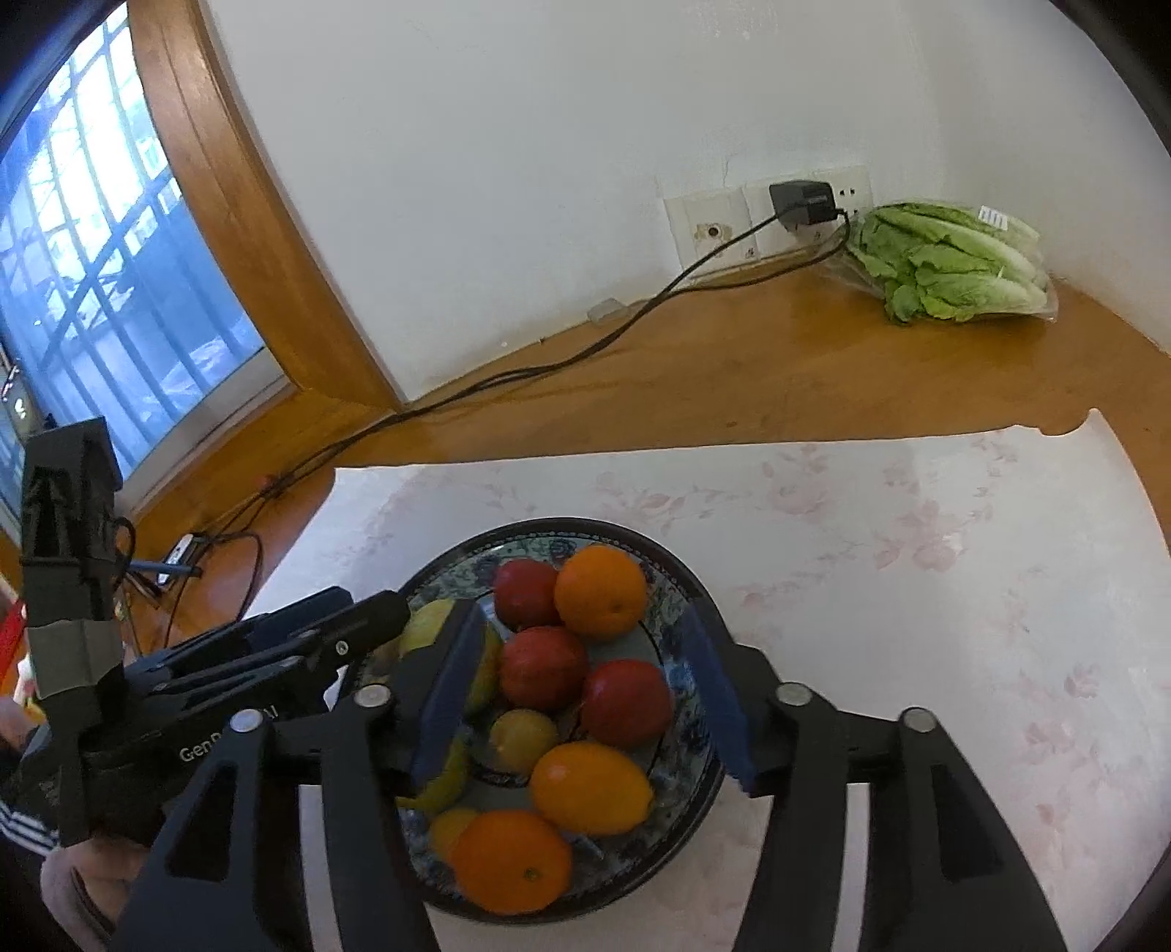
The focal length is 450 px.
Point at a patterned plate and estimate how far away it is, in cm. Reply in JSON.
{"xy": [685, 771], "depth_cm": 12.1}
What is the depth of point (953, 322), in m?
0.250
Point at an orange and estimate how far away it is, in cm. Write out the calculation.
Pixel: (599, 593)
Opposite edges: (580, 551), (621, 634)
Apparent size = √((621 − 580)² + (634 − 551)²) = 93 px
Actual size ≈ 3.3 cm
Depth = focal length × actual size ÷ apparent size = 450 × 3.3 ÷ 93 = 16.0 cm
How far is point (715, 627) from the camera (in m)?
0.098
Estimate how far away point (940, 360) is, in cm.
22.9
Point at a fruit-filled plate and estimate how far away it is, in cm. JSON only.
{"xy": [583, 768], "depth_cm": 11.3}
